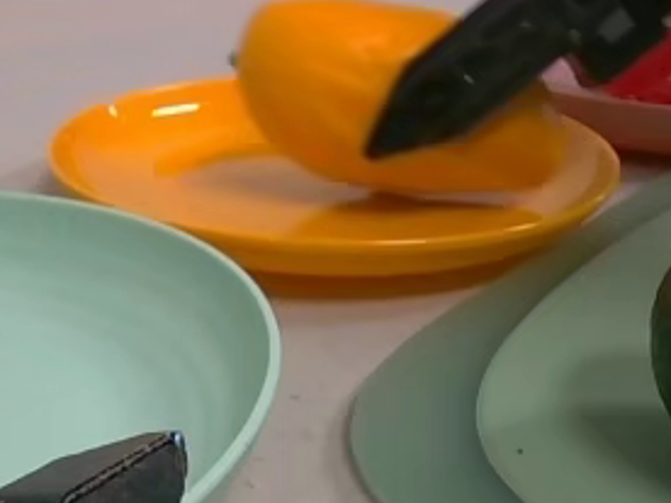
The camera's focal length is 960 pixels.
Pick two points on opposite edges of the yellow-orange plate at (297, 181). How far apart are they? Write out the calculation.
Physical span ≈ 16.1 cm
Endpoints: (51, 150), (584, 218)
Span in the image = sqrt((584 - 51)^2 + (218 - 150)^2) = 537 px
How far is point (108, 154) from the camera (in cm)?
31.4
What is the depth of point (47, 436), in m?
0.192
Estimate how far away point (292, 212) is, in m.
0.300
